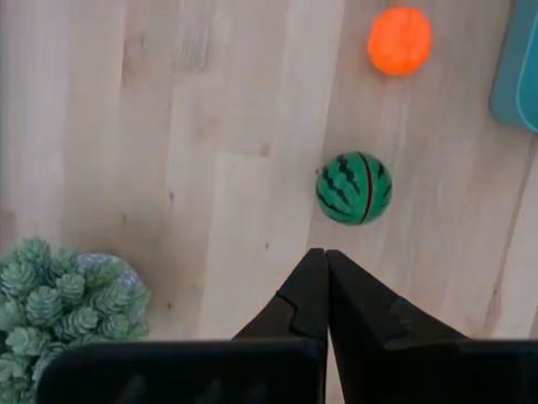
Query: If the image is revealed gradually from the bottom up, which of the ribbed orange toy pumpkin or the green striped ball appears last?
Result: The ribbed orange toy pumpkin.
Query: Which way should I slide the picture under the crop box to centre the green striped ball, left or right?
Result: Left.
